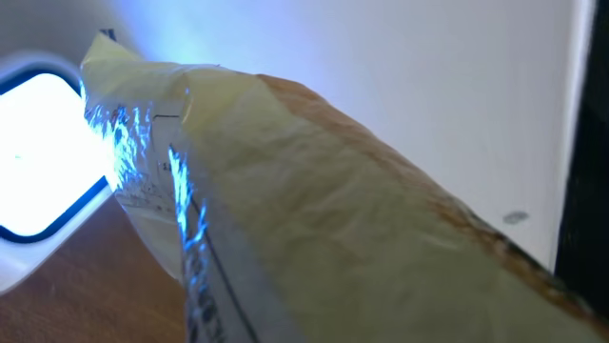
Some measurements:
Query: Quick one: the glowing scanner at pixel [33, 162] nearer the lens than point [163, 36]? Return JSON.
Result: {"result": true}
